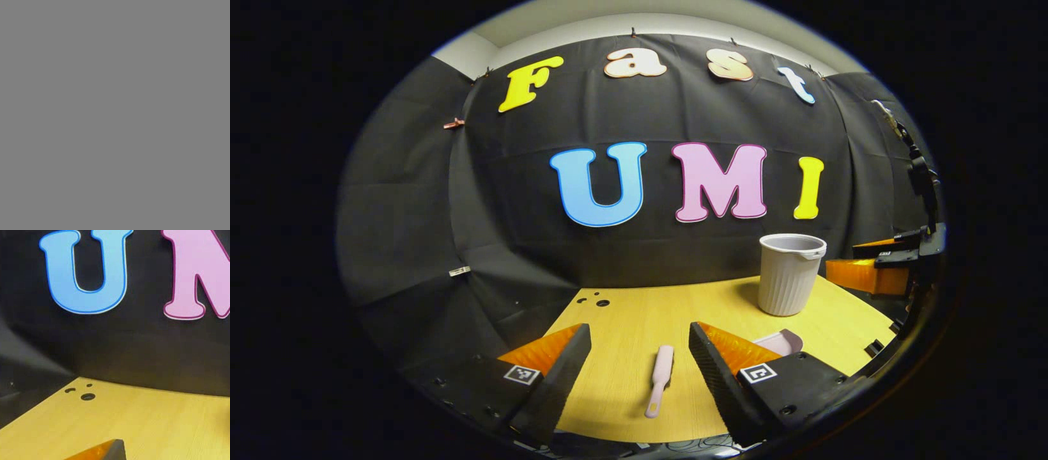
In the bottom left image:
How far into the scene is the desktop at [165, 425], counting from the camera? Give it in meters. I'd estimate 0.597 meters.
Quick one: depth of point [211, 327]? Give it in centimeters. Close to 58.3 centimeters.
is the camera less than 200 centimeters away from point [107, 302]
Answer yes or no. Yes
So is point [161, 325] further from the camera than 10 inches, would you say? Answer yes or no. Yes
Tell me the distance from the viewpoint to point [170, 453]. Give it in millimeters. About 487 millimeters.
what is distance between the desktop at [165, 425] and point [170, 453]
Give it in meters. roughly 0.117 meters
